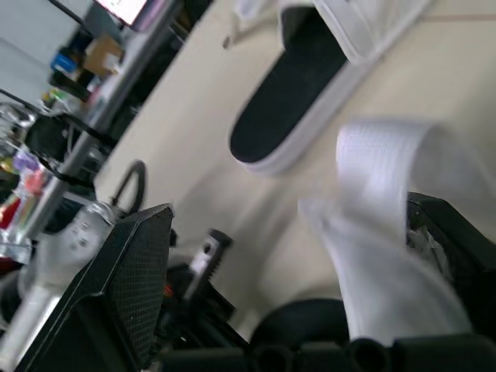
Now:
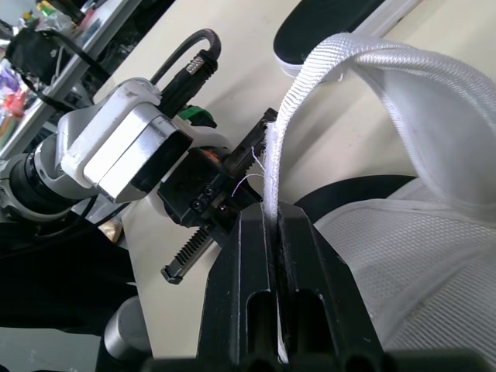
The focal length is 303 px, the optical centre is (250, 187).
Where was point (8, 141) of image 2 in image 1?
[30, 219]
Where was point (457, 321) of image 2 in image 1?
out of view
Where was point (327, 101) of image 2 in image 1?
[289, 194]
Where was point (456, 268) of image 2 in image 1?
out of view
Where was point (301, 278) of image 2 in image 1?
on the gripper
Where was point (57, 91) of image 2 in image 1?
[70, 166]
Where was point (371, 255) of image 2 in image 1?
out of view
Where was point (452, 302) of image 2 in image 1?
out of view
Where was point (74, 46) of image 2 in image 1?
[83, 124]
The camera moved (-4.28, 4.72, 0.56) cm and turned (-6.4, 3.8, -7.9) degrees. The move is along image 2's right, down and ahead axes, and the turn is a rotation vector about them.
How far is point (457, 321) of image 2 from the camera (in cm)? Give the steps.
Match in image 1: out of view, so can't triangulate
Depth ≈ 9.8 cm
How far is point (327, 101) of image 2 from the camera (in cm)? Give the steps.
Match in image 1: (289, 194)
Lens distortion: small
Without the rotation = (289, 194) rotated by (6.4, -3.8, 7.9) degrees = (270, 164)
Disparity in y = 164 - 101 = 63 px
Pixels from centre = 164 - 187 = -23 px
Depth = (focal length * move down - pixels from centre * move ahead) / disparity = (303 * 4.72 - (-23) * 0.56) / 63 = (1430.16 - (-12.88)) / 63 = 1443.04 / 63 = 22.9 cm
